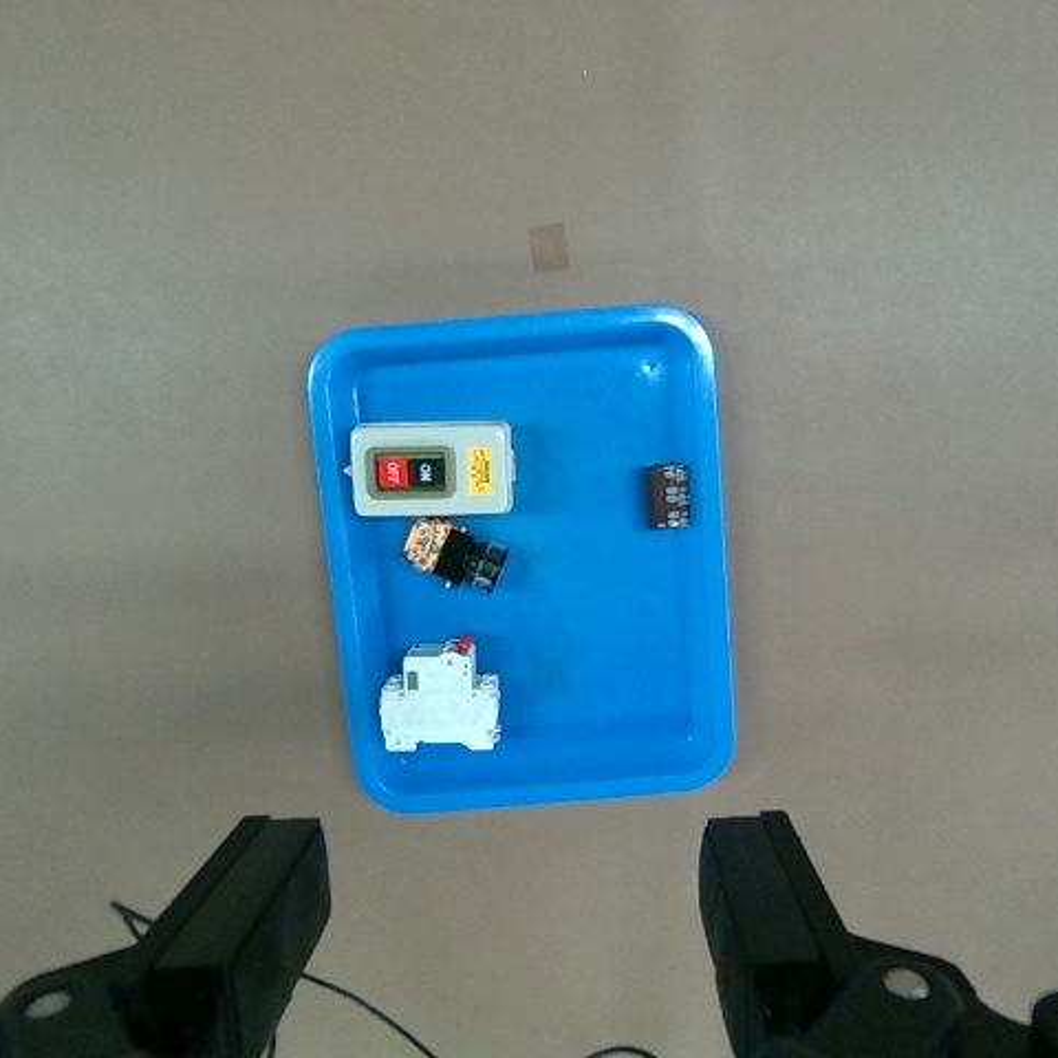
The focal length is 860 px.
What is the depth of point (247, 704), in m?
0.613
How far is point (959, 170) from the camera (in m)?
0.565
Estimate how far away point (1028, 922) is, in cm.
65.1
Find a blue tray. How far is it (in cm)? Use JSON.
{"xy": [602, 627], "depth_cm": 61.0}
